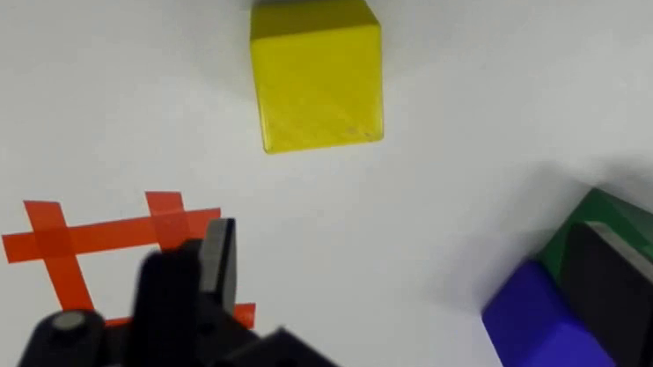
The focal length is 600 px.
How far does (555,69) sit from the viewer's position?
0.297m

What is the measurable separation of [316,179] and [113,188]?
106mm

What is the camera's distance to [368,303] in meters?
0.360

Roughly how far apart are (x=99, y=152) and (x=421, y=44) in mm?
166

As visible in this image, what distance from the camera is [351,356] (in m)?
0.381

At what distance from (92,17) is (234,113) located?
3.09 inches

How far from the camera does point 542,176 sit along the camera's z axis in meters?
0.327

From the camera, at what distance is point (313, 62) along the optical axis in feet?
0.756

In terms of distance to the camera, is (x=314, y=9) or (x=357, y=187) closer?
(x=314, y=9)

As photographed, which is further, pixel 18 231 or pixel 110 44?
pixel 18 231

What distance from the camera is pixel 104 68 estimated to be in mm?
274

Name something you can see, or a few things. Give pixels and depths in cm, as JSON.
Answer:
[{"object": "yellow cube", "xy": [319, 86], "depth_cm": 23.6}]

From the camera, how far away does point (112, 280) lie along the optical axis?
334mm

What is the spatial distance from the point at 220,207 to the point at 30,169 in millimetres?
98

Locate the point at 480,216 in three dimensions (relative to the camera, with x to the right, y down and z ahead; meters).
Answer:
(0.083, 0.018, 0.337)

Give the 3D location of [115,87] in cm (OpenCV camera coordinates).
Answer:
(-10.1, -4.6, 27.9)

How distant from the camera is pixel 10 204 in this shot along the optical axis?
0.999 feet

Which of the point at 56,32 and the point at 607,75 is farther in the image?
the point at 607,75
